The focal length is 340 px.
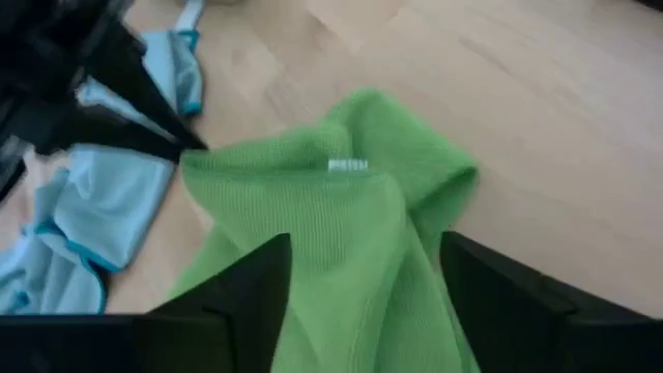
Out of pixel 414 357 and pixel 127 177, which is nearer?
pixel 414 357

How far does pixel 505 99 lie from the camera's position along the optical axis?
0.191 metres

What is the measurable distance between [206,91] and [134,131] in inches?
6.64

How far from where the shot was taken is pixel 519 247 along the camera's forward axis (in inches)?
6.65

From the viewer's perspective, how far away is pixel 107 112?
0.559 ft

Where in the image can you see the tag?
(347, 165)

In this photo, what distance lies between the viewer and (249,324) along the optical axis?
6.7 cm

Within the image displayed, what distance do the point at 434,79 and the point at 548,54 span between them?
0.207ft

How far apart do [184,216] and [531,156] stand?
0.267m

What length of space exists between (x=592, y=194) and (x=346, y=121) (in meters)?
0.138

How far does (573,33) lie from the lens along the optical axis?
0.182 meters

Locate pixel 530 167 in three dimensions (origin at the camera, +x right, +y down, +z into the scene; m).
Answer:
(0.105, -0.011, 0.176)

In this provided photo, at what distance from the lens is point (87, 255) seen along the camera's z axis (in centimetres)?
30.1

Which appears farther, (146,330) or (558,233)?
(558,233)

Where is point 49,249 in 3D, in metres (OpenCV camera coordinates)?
(-0.277, 0.059, 0.323)

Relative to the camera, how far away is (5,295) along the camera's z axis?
337 mm

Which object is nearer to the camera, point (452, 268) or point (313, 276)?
point (452, 268)

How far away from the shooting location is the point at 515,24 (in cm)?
19.9
